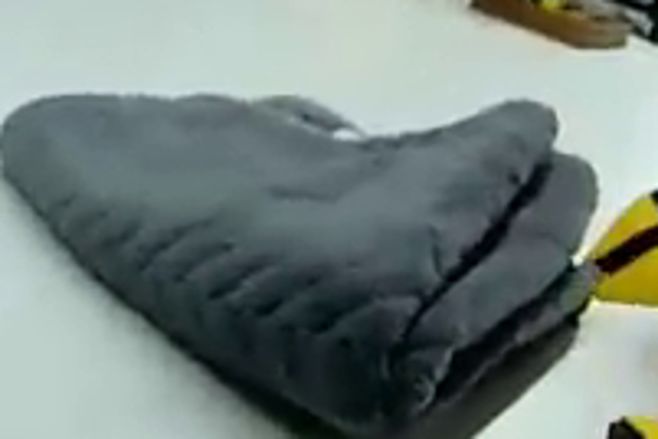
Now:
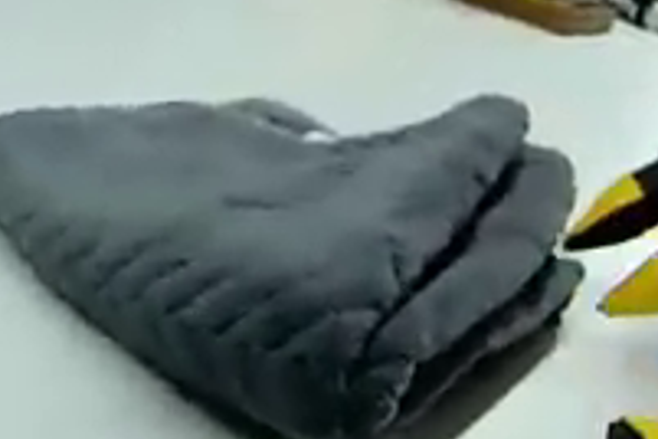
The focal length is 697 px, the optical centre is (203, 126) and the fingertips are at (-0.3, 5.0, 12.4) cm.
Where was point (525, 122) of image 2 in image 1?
[554, 128]
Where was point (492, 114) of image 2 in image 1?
[523, 118]
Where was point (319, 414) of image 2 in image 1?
[359, 398]
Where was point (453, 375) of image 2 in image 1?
[484, 365]
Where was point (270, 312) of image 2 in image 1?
[312, 299]
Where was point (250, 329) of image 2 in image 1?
[294, 313]
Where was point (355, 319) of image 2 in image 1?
[398, 305]
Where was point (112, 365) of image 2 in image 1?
[152, 350]
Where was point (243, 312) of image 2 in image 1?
[287, 297]
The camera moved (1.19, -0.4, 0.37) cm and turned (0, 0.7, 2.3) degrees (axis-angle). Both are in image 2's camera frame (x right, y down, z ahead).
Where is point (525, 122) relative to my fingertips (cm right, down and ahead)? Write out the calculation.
Same point in image 1: (554, 128)
Lens distortion: too large to triangulate
Estimated depth ≈ 26.5 cm
Right of the camera ≈ 13.2 cm
Down from the camera ≈ -0.1 cm
From the fingertips = (right, down, depth) − fingertips = (13.2, -0.1, 26.5) − (-0.3, 5.0, 12.4) = (13.5, -5.1, 14.1) cm
Between the fingers? no
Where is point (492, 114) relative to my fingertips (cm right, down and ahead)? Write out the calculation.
Same point in image 1: (523, 118)
Lens distortion: too large to triangulate
Estimated depth ≈ 26.1 cm
Right of the camera ≈ 11.5 cm
Down from the camera ≈ -0.5 cm
From the fingertips = (right, down, depth) − fingertips = (11.5, -0.5, 26.1) − (-0.3, 5.0, 12.4) = (11.8, -5.5, 13.7) cm
Between the fingers? no
